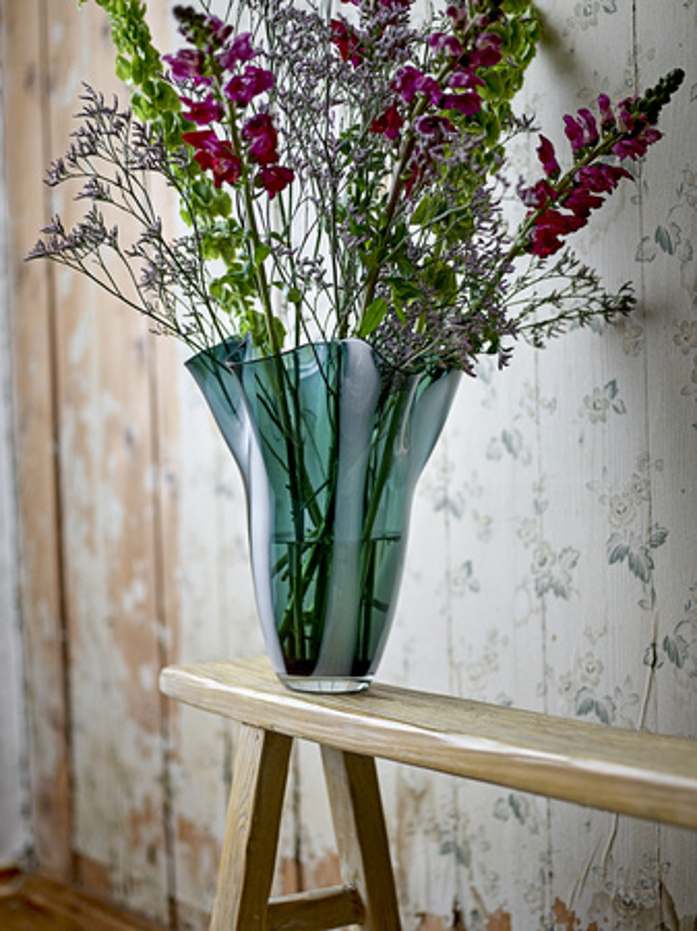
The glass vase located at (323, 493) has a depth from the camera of 4.6 feet.
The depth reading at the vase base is 4.7 feet.
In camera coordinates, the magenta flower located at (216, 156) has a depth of 4.5 feet.
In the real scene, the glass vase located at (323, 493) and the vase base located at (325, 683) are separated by 0.5 feet, point to point.
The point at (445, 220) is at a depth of 4.7 feet.
